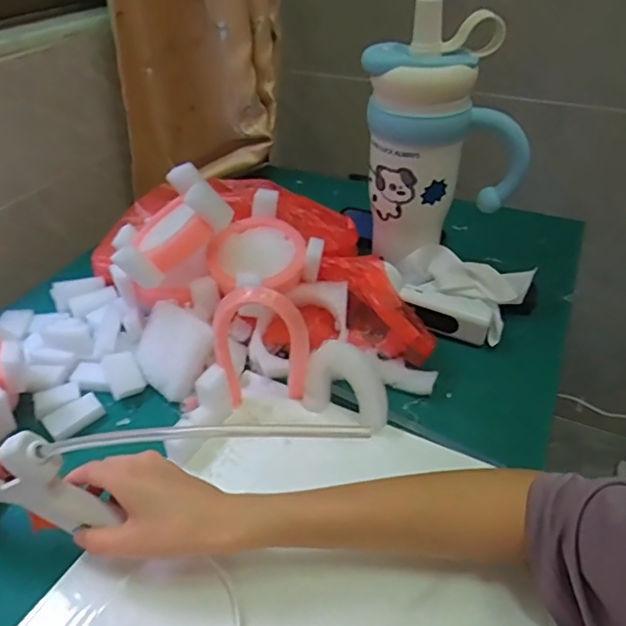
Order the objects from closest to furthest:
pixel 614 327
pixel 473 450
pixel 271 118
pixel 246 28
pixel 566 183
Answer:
1. pixel 473 450
2. pixel 246 28
3. pixel 271 118
4. pixel 566 183
5. pixel 614 327

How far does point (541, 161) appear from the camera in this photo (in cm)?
110.4

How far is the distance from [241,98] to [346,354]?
20.22 inches

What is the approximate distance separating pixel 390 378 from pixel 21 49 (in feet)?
2.02

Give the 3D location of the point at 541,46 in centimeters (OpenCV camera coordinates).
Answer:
(42.1, -49.0, 101.2)

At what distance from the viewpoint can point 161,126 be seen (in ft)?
3.16

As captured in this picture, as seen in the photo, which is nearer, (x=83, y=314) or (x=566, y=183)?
(x=83, y=314)

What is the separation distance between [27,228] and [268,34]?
17.36 inches

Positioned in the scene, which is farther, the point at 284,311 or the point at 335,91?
the point at 335,91

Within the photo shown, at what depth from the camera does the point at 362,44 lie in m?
1.15

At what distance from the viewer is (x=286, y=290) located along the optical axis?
557 mm

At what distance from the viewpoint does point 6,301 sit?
0.76 metres

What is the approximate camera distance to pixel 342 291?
0.56 meters

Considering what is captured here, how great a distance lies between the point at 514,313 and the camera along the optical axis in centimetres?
60.6

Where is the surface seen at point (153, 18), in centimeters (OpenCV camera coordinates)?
(-24.2, -44.6, 83.4)

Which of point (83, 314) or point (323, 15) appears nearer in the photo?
point (83, 314)

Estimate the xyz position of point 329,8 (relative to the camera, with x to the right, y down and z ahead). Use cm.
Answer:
(3.4, -62.1, 112.3)

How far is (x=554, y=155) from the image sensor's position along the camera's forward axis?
3.547ft

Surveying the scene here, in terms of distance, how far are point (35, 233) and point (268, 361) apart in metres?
0.47

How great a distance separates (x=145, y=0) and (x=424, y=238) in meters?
0.57

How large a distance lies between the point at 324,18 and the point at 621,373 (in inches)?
40.61

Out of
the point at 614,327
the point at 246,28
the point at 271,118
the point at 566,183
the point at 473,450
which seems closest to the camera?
the point at 473,450

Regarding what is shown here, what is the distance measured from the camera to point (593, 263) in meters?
1.19
